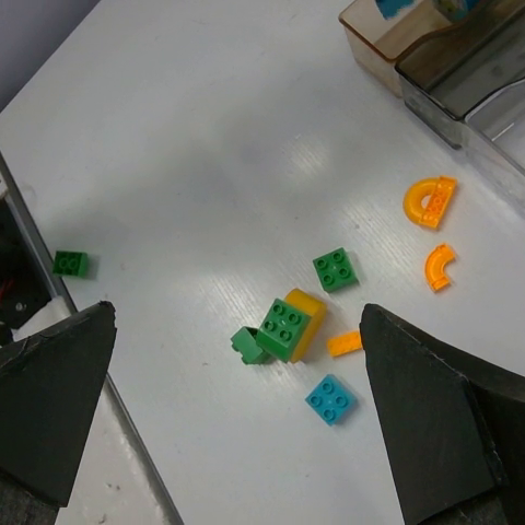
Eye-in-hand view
A person faces the camera. To push the orange curve toward the lone green lego located at 70,263, which way should they slide it, their right or left? Format: JSON
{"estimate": "right"}

To look directly at the lone green lego located at 70,263, should a person sharing the camera's viewpoint turn right or left? Format: JSON
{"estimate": "left"}

If the camera panned left, would the orange arch's distance from the centre of the view grow? Format: JSON
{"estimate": "yes"}

Does the teal square sit sideways between the orange curve and the image's left edge? Format: JSON
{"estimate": "yes"}

As a diptych made by cutting this image in two, which panel omits the orange arch, left or right? Format: JSON
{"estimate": "left"}

With y measured upward from the image's bottom edge, is the y of the teal square greater than the y of the orange arch? Format: JSON
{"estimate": "no"}

